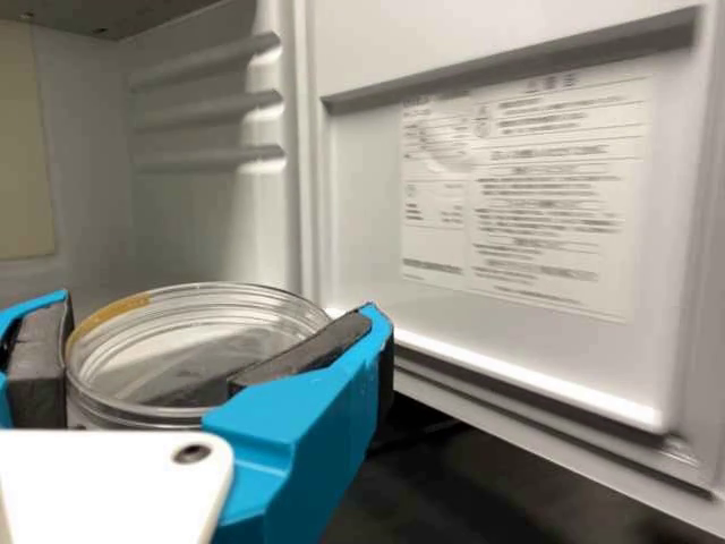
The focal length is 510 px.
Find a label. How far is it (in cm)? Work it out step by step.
Pixel: (525, 169)
Edges: (508, 299), (529, 78)
Size in the image = √((529 - 508)² + (299 - 78)²) = 222 px
Actual size ≈ 11.5 cm
Depth = focal length × actual size / size in the image = 510 × 11.5 / 222 = 26.4 cm
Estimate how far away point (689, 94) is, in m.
0.202
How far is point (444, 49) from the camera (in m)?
0.290
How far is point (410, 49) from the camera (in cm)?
30.9
